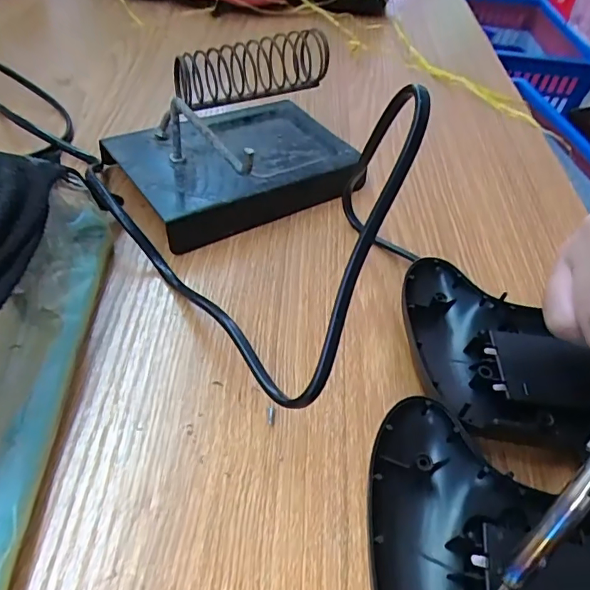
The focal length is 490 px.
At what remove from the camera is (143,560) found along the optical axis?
0.499ft

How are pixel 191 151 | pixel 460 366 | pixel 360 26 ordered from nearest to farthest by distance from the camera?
pixel 460 366 < pixel 191 151 < pixel 360 26

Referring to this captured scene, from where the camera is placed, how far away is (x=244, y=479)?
0.172 metres

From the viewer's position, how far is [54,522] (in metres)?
0.157

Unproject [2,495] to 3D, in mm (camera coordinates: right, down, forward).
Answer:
(-87, 60, 148)

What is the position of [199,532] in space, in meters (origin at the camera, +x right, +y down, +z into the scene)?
(-0.031, 0.077, 0.159)

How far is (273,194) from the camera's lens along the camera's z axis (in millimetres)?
260

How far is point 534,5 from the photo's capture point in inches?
79.10

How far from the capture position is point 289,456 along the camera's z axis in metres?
0.180

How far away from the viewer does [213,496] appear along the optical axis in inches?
6.58

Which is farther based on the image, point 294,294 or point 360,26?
point 360,26

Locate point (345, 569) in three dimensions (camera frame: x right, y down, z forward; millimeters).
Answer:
(16, 87, 156)

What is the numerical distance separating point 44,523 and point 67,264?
102mm

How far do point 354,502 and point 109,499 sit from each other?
0.269ft

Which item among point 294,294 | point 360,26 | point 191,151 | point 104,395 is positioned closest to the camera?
point 104,395

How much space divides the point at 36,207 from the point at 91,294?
0.046 m

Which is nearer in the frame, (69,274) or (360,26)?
(69,274)

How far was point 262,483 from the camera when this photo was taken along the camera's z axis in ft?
0.564

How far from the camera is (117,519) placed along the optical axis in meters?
0.159

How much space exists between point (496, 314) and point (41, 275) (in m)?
0.193

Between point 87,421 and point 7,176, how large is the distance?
0.304ft

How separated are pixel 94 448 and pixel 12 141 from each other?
0.765ft
